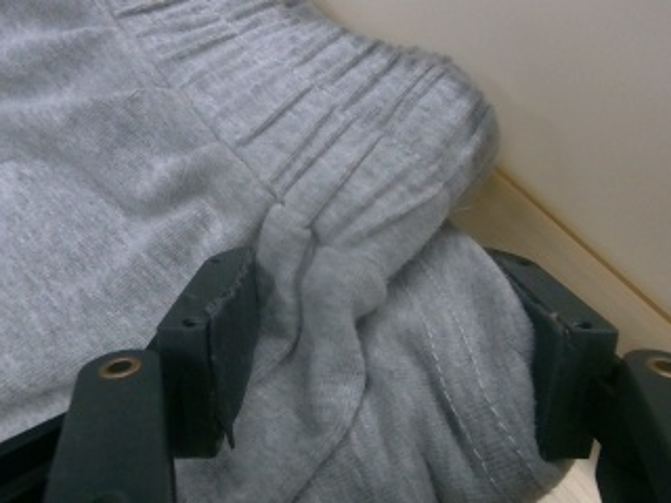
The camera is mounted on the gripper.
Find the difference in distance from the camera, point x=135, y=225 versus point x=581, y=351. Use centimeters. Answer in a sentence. The distance from the camera to point x=135, y=225 exceeds that to point x=581, y=351 by 3.6 centimetres.
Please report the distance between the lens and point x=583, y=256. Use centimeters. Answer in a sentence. Point x=583, y=256 appears at a camera distance of 11.8 centimetres.
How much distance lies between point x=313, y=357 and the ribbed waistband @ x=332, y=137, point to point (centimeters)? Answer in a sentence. The vector from point x=313, y=357 to the ribbed waistband @ x=332, y=137 has a length of 5.0 centimetres.
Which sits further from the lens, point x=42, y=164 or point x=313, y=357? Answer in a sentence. In this photo, of point x=313, y=357 and point x=42, y=164, the more distant one is point x=42, y=164.
